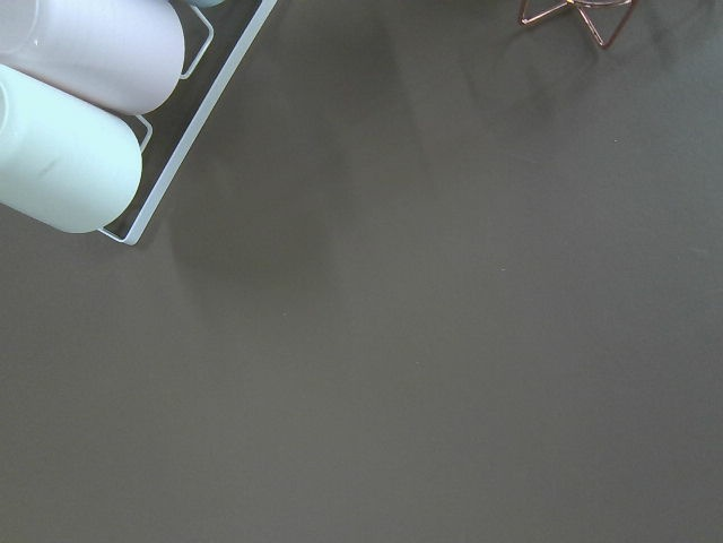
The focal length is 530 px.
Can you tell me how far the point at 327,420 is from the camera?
36.6 centimetres

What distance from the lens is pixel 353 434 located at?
0.363m

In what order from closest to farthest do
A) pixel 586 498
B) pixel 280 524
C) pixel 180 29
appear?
pixel 180 29 → pixel 586 498 → pixel 280 524

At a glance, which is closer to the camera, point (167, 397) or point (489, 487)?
point (489, 487)

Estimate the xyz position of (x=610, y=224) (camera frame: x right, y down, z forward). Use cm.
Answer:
(16.8, -3.4, 35.6)

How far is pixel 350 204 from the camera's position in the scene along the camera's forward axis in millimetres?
381

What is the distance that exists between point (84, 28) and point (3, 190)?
0.296ft

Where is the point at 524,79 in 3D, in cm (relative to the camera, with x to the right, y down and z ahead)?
(11.6, -13.9, 37.5)

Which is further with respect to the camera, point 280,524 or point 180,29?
point 280,524

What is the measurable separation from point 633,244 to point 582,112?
3.87 inches

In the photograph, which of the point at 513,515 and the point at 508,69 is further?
the point at 508,69

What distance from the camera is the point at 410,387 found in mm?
361

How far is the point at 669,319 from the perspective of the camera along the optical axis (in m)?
0.345

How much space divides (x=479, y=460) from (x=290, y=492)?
131mm

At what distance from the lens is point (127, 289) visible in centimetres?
39.6

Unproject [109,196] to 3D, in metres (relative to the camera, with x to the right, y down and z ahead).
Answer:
(-0.144, -0.045, 0.299)

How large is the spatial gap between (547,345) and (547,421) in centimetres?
5.0

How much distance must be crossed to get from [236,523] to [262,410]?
80 mm

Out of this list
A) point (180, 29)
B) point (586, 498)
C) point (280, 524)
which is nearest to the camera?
point (180, 29)

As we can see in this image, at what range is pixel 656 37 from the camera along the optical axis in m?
0.366

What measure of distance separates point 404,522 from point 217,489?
13.3 centimetres

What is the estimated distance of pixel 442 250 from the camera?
14.52 inches

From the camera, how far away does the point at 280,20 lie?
0.404 metres
